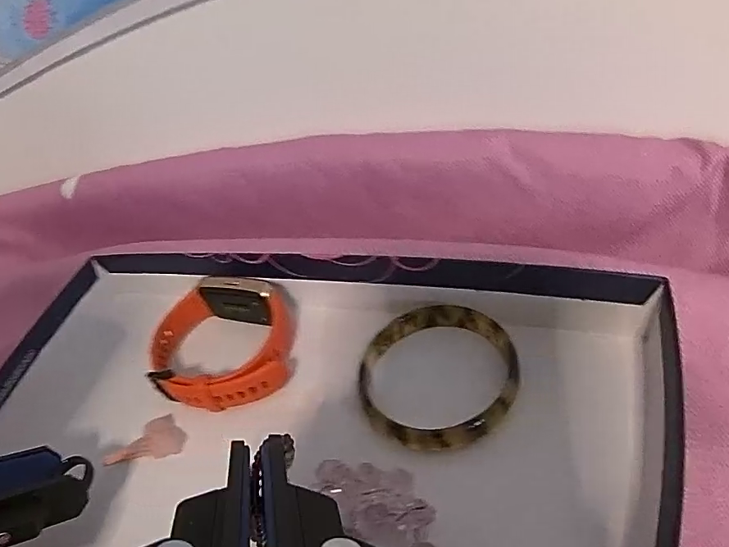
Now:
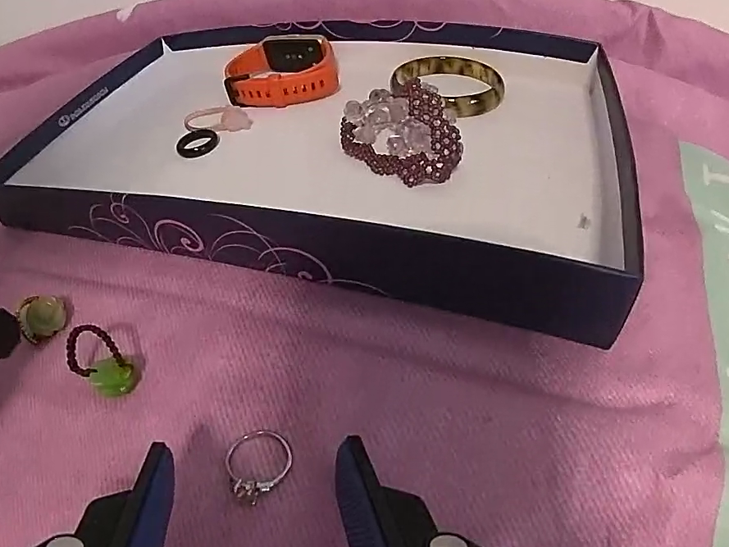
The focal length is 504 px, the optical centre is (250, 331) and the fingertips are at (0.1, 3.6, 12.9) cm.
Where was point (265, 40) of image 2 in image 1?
[201, 285]
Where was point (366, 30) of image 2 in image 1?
[328, 268]
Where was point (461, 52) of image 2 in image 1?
[460, 298]
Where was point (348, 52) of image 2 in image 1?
[310, 293]
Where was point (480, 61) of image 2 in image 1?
[488, 314]
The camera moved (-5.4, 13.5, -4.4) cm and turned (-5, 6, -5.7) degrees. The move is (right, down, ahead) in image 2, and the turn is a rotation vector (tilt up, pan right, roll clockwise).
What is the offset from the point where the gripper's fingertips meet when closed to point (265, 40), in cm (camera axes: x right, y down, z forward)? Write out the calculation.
Match in image 1: (201, 285)
Lens distortion: too large to triangulate
Depth by eye ≈ 27.6 cm
Right of the camera ≈ 0.9 cm
Down from the camera ≈ -18.1 cm
Offset = (right, down, depth) − fingertips = (0.9, -18.1, 27.6) − (0.1, 3.6, 12.9) = (0.8, -21.7, 14.7) cm
Would closing now pinch that exact spot? no
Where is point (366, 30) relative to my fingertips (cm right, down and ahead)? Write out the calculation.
Match in image 1: (328, 268)
Lens distortion: too large to triangulate
Depth by eye ≈ 25.3 cm
Right of the camera ≈ 6.8 cm
Down from the camera ≈ -17.7 cm
Offset = (right, down, depth) − fingertips = (6.8, -17.7, 25.3) − (0.1, 3.6, 12.9) = (6.7, -21.3, 12.4) cm
Would closing now pinch that exact spot? no
